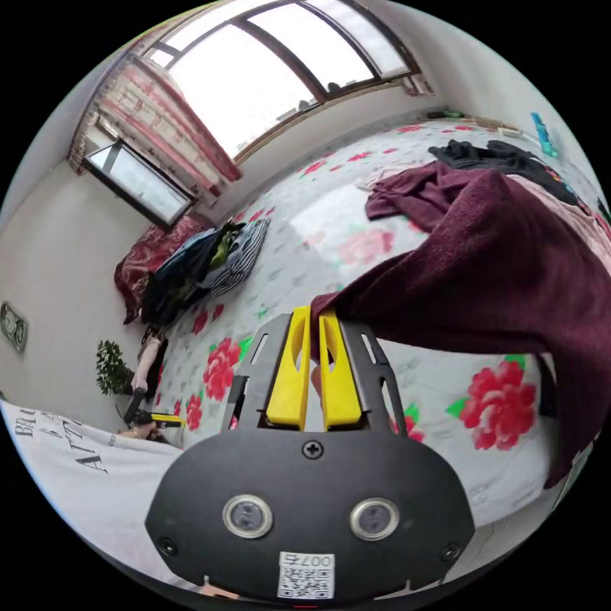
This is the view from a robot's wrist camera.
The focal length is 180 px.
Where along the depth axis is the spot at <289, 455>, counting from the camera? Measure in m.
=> 0.043 meters
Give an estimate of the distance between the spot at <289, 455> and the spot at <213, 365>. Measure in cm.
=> 53.2 centimeters
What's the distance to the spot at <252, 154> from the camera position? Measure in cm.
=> 100.9 centimeters
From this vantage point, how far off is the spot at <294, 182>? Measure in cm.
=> 91.9 centimeters
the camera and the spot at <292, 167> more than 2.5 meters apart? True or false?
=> false
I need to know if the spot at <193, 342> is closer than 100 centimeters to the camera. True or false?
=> true
